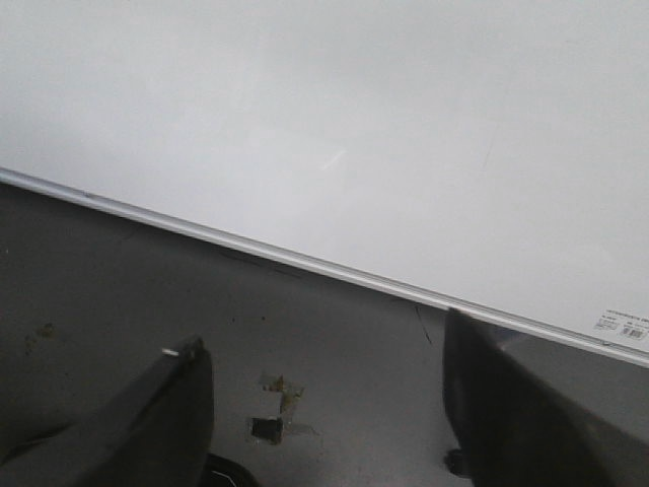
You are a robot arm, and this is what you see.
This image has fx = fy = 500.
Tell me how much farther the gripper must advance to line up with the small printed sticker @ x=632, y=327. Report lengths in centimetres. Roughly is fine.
approximately 30 centimetres
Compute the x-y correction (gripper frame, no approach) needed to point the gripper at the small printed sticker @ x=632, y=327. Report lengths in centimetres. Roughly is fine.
right by 28 centimetres and down by 17 centimetres
